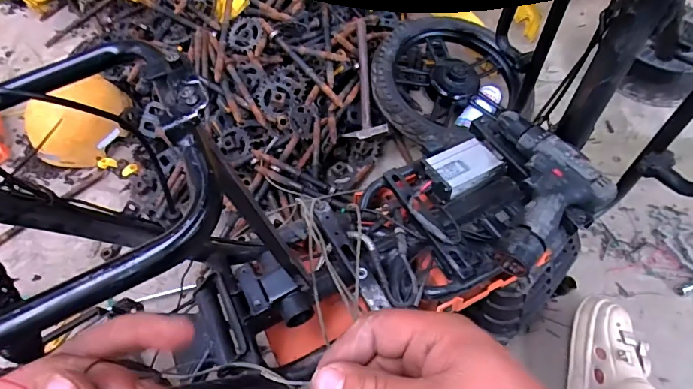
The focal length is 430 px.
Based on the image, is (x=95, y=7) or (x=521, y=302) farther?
(x=95, y=7)

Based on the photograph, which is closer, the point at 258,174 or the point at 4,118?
the point at 258,174

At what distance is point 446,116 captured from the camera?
1.09 metres

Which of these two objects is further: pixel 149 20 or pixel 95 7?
pixel 95 7

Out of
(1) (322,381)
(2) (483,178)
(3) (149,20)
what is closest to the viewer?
(1) (322,381)

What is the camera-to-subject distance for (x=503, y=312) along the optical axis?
697 millimetres

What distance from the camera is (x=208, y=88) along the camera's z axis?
1.05 m

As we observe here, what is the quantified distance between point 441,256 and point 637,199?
0.69m

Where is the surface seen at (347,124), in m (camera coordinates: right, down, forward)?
(0.003, -0.175, 1.077)

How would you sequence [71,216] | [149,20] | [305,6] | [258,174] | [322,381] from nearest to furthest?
[322,381], [71,216], [258,174], [305,6], [149,20]

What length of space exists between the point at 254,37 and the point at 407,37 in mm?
380

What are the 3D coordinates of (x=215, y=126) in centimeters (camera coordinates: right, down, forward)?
(-32.2, -16.7, 106.0)

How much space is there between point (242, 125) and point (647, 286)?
0.96m

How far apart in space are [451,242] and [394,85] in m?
0.58

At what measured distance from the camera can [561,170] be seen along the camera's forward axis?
23.28 inches

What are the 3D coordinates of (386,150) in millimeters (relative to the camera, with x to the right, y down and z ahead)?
(103, -113, 1111)

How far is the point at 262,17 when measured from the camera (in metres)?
1.07

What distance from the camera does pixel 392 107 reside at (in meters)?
1.01

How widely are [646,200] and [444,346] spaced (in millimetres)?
1035

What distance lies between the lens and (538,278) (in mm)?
684

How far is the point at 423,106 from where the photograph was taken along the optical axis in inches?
48.41

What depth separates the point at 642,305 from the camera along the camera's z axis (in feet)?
2.94

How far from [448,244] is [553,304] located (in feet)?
1.47
